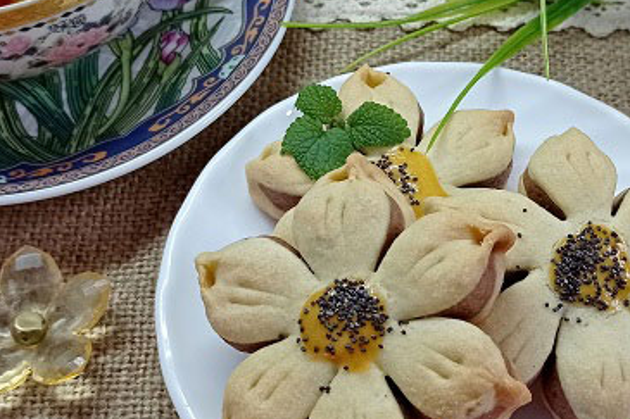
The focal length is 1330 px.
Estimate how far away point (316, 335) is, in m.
0.304
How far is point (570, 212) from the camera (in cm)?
33.1
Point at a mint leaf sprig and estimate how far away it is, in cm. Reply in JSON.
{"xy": [335, 131], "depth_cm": 35.5}
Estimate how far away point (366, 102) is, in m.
0.359
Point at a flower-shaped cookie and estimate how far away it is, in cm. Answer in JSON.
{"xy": [359, 340], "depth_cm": 30.3}
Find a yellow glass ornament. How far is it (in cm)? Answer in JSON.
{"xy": [26, 325], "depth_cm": 35.2}
